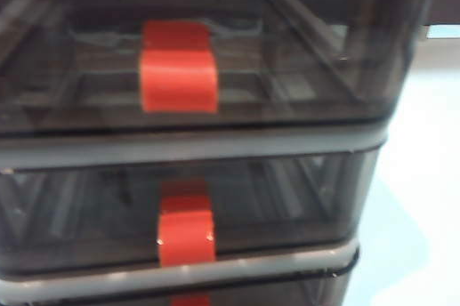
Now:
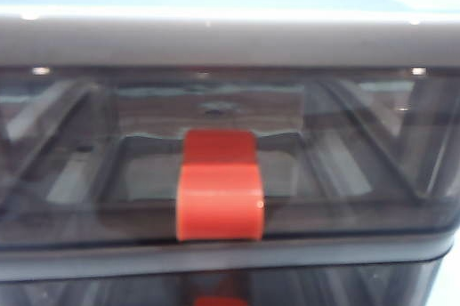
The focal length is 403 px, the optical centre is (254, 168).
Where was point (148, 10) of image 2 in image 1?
out of view
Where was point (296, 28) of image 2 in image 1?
out of view
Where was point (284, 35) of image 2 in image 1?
out of view
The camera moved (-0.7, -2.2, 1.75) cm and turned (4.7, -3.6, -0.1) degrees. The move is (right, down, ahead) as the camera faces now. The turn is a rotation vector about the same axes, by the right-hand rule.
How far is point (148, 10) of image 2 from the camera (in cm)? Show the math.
Same point in image 1: out of view, so can't triangulate
Depth by eye ≈ 7.8 cm
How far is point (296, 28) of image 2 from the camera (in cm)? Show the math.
Same point in image 1: out of view, so can't triangulate
Depth by eye ≈ 8.0 cm
